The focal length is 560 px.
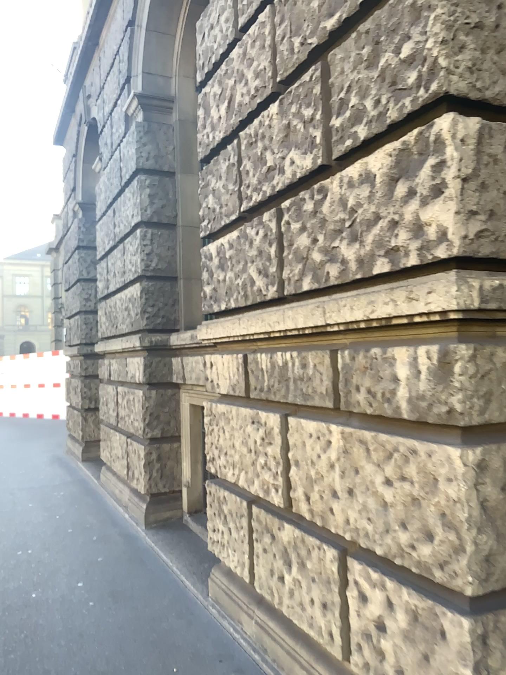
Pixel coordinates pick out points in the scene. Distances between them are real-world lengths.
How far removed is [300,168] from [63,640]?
2896 mm

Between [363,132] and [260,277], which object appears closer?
[363,132]

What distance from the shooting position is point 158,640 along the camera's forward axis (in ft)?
10.3

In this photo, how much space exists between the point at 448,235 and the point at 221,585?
2724 mm

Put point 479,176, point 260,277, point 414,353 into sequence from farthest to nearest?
point 260,277
point 414,353
point 479,176

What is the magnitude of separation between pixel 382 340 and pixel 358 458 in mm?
458

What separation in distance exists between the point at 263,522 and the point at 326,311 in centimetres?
128

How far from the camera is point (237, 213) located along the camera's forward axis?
3.24 metres

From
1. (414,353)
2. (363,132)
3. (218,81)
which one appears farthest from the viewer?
(218,81)

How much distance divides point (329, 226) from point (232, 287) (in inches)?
41.8

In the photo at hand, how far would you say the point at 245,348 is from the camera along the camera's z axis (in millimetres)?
3150

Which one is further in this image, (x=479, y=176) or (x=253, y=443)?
(x=253, y=443)

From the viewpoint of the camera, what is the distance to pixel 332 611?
2346 millimetres

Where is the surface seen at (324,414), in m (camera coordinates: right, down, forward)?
(0.31, 0.36, 2.42)

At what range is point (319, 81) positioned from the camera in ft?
7.91

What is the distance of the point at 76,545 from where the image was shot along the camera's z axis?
4758 millimetres

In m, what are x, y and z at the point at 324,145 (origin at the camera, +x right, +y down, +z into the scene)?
(0.30, -0.78, 2.38)

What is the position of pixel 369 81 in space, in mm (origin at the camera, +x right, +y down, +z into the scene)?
(432, -916, 2080)

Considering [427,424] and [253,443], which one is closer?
[427,424]

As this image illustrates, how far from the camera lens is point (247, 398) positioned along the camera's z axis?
3.15m

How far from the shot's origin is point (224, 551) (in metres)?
3.46

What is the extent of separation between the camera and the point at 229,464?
11.2 feet

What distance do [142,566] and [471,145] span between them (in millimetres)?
3711
